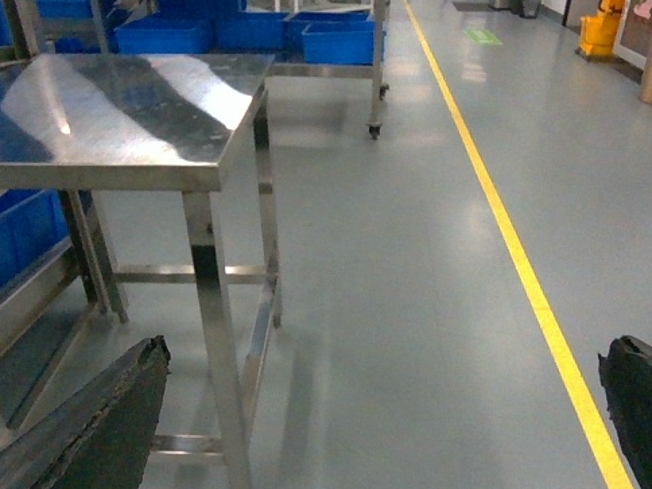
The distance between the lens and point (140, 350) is 0.09 m.
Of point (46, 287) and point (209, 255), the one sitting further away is point (46, 287).
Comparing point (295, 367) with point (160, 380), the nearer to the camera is point (160, 380).
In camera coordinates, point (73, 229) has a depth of 1.46 m.
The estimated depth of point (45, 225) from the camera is 1.49 m.
